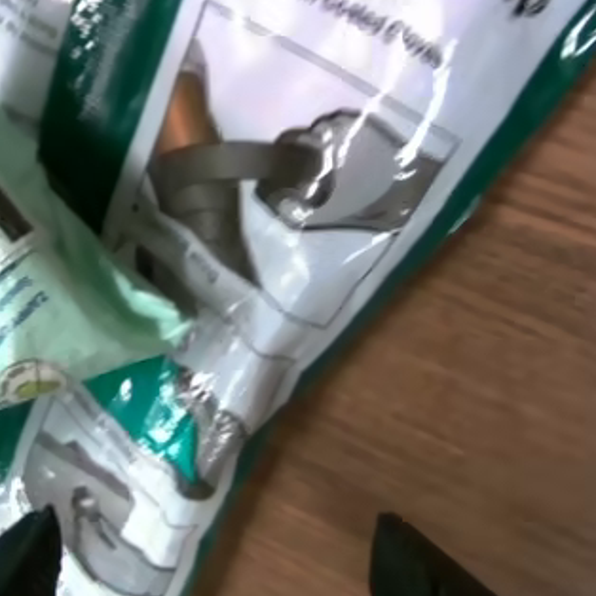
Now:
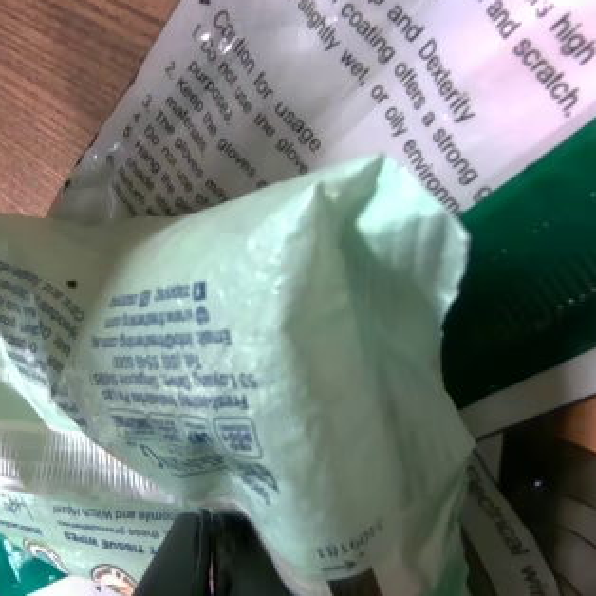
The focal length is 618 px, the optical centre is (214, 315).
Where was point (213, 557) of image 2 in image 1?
on the gripper
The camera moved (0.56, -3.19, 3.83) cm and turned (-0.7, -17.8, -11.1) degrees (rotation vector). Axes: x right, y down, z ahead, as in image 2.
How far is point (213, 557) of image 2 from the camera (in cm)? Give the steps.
Same point in image 1: it moves with the camera, so can't triangulate
Depth by eye ~ 7.8 cm
